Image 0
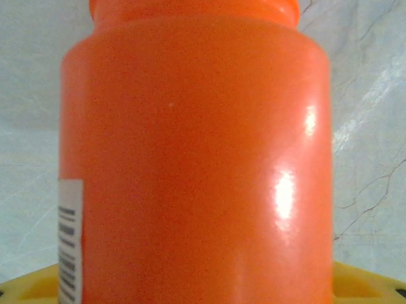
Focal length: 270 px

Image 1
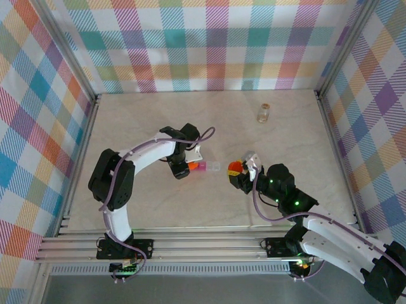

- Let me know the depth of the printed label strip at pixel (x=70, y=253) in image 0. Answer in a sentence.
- The printed label strip at pixel (x=70, y=253) in image 0 has a depth from the camera of 51 mm.
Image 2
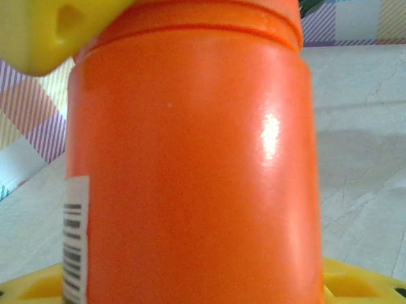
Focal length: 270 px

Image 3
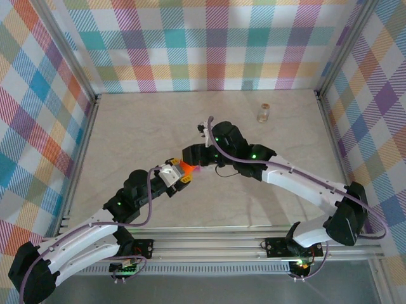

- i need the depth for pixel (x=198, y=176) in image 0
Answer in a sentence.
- The camera is separated from pixel (x=198, y=176) in image 0 by 44 mm.
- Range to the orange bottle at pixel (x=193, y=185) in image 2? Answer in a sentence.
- The z-distance from the camera to the orange bottle at pixel (x=193, y=185) in image 2 is 45 mm.
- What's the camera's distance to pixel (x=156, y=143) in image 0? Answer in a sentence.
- Pixel (x=156, y=143) in image 0 is at a depth of 45 mm.
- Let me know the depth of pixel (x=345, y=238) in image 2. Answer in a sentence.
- The camera is separated from pixel (x=345, y=238) in image 2 by 286 mm.
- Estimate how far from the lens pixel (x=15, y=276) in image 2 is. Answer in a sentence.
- In camera coordinates, pixel (x=15, y=276) in image 2 has a depth of 364 mm.
